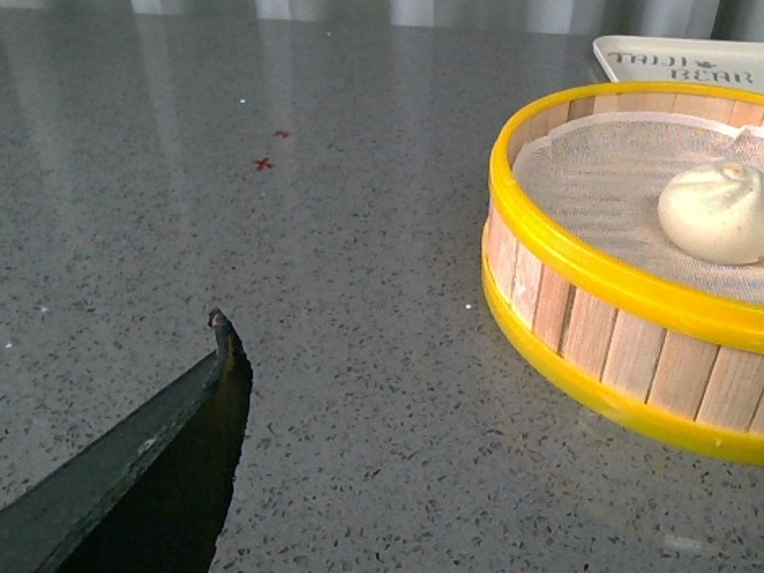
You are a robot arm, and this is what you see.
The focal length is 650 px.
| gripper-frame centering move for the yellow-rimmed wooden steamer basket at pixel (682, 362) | Right: 2.7 inches and down: 3.3 inches |
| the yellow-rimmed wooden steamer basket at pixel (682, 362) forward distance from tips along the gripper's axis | 3.6 inches |
